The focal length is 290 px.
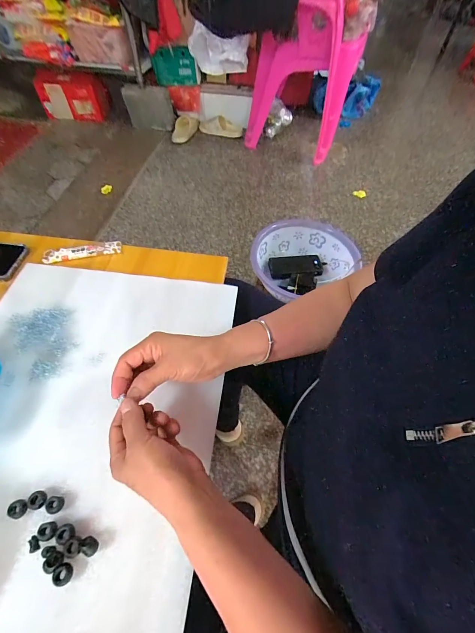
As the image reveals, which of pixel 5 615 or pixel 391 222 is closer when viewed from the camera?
pixel 5 615

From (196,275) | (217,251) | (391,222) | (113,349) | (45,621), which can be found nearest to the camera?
(45,621)

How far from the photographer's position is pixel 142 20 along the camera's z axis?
48.18 inches

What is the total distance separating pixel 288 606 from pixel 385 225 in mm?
1415

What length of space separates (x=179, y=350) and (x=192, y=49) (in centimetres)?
157.9

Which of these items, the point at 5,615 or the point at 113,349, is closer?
the point at 5,615

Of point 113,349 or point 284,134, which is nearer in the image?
point 113,349

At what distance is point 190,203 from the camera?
128.9 cm

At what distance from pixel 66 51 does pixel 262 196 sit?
1096 mm

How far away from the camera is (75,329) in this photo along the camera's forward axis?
1.445ft

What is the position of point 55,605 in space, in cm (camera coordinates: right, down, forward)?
(-17.4, 27.6, 28.0)

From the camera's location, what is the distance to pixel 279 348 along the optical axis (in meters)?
0.379

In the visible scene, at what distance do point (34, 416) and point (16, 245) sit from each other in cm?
33.4

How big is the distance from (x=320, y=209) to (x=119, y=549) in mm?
1362

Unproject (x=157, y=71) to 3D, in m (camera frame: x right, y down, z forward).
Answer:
(-0.373, -1.139, 1.360)

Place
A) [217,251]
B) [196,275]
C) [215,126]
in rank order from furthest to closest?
[215,126] > [217,251] > [196,275]

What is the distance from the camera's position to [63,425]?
1.219ft

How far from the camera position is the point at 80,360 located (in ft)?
1.376

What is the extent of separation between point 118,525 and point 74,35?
1.789 m

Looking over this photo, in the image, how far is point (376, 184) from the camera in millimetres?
1465

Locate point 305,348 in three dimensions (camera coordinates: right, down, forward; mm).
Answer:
(92, 43, 392)

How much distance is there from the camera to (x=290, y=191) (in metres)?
1.325

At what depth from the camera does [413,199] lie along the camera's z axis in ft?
4.560
